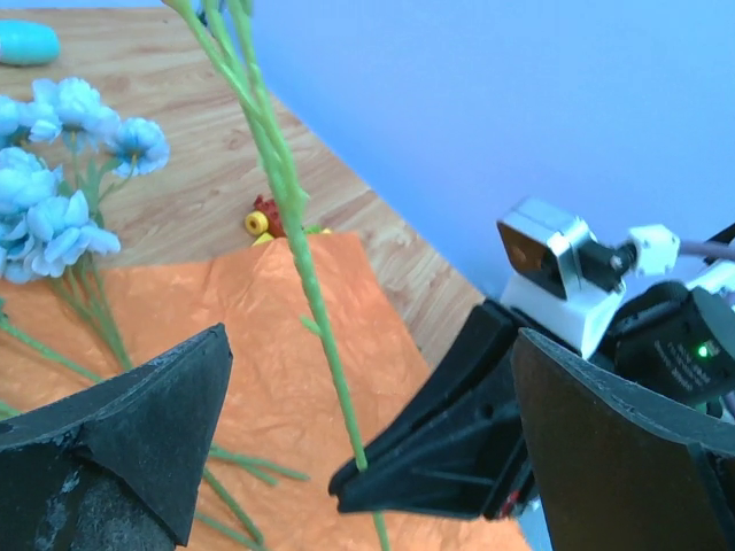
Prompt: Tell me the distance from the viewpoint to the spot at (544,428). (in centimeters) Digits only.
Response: 12.0

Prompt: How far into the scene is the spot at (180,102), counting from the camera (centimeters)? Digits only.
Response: 68.4

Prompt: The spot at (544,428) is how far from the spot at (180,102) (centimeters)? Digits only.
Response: 69.5

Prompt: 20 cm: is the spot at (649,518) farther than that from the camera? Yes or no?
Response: No

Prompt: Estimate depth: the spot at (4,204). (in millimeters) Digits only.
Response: 406

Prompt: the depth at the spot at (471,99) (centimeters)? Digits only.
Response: 73.9

